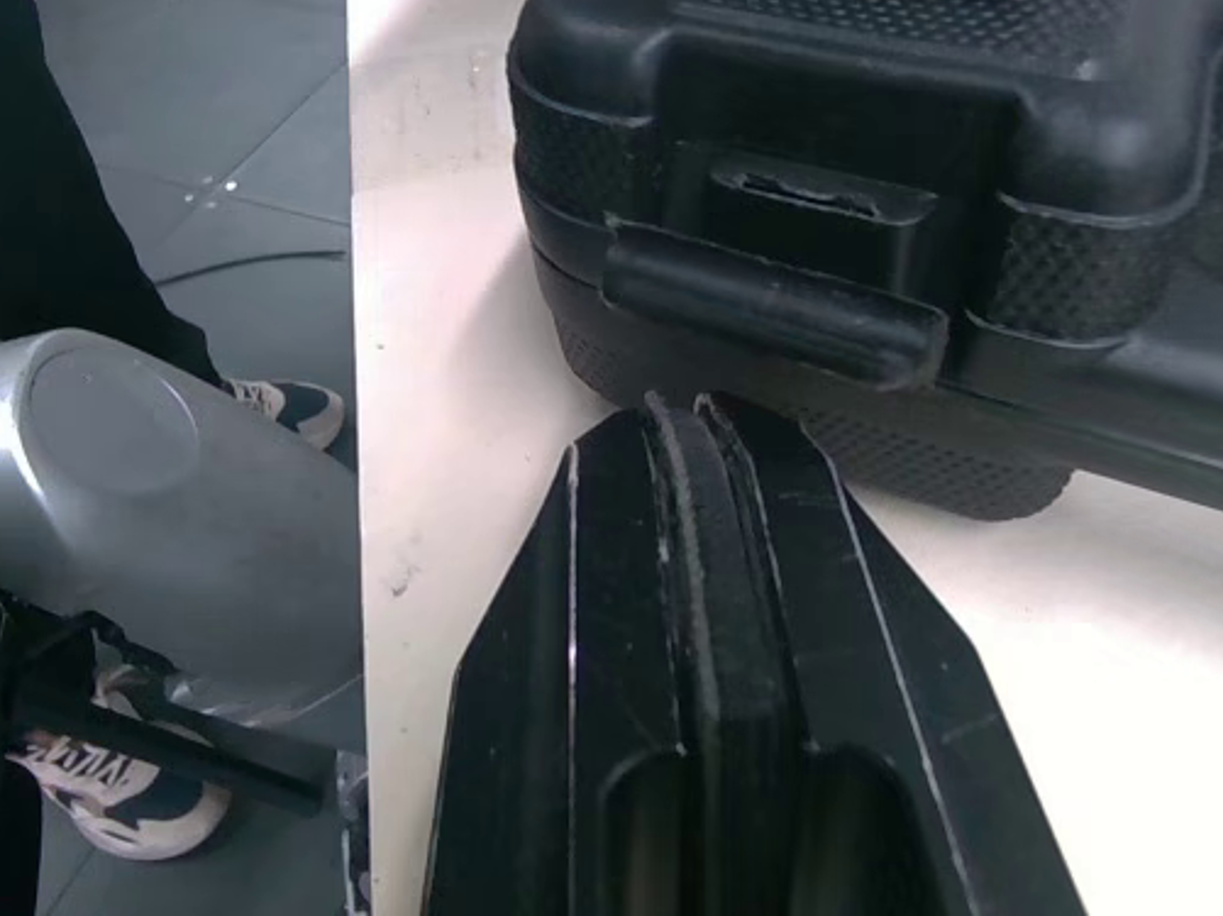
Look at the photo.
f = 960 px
estimated width of the latch at (784, 291) ... 0.017 meters
the latch at (784, 291) size along longest axis ... 0.033 meters
viewer distance to the latch at (784, 291) ... 0.086 meters
